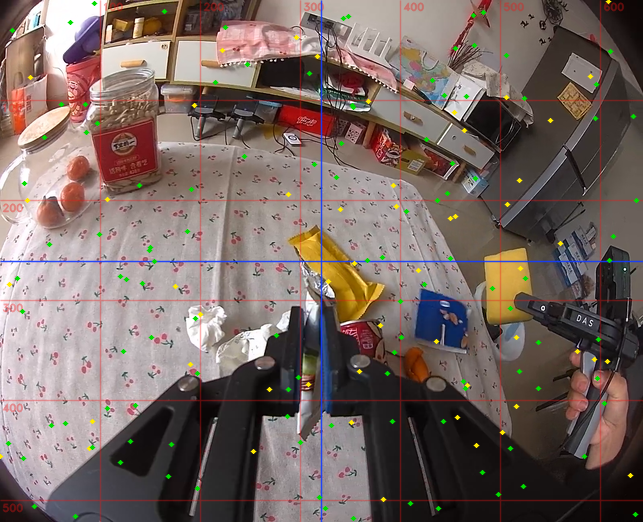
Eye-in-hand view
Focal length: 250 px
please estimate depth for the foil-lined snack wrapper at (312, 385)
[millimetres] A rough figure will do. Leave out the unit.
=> 102
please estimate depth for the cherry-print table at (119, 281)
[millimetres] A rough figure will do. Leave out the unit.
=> 198
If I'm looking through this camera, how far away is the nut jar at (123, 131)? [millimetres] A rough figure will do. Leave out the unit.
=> 193
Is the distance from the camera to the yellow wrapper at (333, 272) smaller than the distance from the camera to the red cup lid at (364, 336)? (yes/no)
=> no
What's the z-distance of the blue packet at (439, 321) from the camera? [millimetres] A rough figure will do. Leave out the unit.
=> 283
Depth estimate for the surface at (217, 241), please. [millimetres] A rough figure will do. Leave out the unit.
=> 264
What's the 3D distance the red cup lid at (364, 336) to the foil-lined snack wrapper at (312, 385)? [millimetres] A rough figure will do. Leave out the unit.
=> 115
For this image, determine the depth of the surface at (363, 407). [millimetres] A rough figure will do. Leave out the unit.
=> 60
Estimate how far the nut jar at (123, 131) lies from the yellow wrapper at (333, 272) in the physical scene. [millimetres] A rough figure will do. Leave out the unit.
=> 295
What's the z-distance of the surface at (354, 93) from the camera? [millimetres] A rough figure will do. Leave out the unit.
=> 976
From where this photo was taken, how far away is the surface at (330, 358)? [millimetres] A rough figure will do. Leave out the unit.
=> 75
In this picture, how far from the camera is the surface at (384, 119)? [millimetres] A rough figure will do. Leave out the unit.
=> 1074
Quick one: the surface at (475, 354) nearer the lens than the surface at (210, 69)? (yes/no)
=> yes
